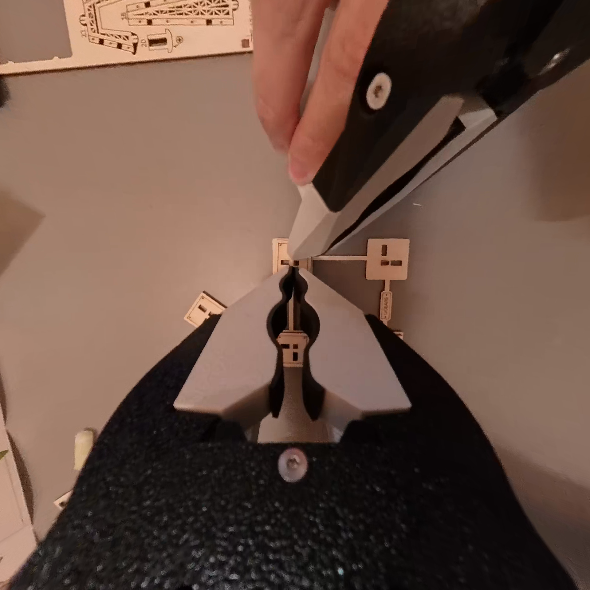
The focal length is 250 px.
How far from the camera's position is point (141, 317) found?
0.17 m

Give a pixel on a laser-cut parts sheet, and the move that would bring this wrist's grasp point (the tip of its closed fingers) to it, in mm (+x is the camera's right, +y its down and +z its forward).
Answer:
[143,29], offset (-86, -137, -12)

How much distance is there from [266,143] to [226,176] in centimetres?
3.1

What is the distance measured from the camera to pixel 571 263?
0.15 metres

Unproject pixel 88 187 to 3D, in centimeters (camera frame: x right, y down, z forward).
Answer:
(-13.1, -6.8, 15.7)

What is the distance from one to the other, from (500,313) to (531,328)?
23mm

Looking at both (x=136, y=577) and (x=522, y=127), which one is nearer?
(x=136, y=577)

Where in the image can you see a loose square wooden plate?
(204, 309)

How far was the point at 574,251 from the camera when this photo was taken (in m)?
0.15

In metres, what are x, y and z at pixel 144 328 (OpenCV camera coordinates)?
(-0.103, 0.023, 0.169)

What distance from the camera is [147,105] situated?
0.15 meters

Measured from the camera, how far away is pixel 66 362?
6.84 inches

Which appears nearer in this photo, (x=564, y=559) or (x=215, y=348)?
(x=215, y=348)

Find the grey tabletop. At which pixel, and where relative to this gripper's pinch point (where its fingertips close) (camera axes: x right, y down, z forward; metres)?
(127, 191), offset (-0.105, -0.051, 0.004)

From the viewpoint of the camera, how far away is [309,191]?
3.53 inches

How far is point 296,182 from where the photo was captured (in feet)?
0.32

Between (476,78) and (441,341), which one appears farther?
(441,341)

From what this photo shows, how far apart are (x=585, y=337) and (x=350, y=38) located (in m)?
0.22

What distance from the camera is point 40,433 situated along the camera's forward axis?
0.18 m

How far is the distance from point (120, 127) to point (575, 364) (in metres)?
0.32
